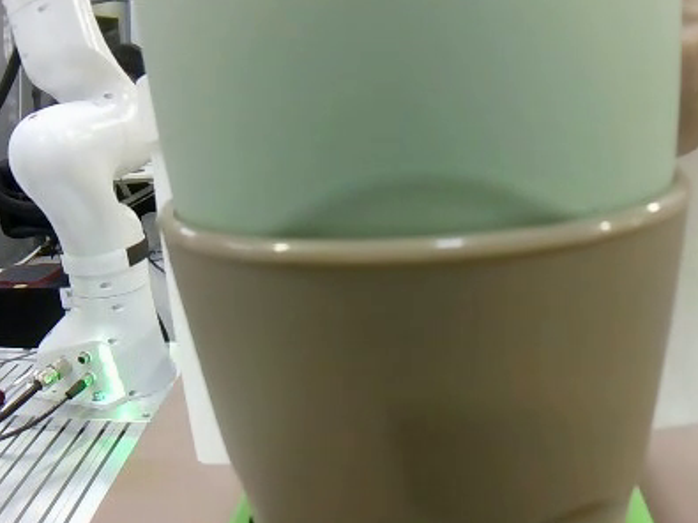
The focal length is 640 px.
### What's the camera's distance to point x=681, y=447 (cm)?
Its depth is about 43 centimeters.

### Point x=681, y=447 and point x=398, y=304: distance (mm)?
About 467 millimeters apart.

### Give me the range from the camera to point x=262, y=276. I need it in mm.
68 millimeters or so.

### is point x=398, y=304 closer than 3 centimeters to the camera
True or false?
False.

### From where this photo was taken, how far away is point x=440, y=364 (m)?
0.07 meters.

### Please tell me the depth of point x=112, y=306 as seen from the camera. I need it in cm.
Its depth is about 80 centimeters.

